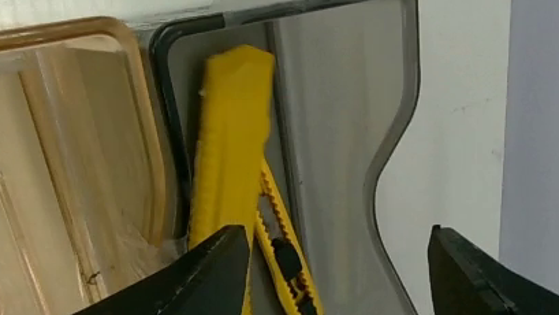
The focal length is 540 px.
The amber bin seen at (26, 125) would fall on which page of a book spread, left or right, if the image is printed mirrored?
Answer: Right.
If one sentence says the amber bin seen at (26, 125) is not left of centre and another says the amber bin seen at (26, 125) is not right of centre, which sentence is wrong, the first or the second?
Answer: The first.
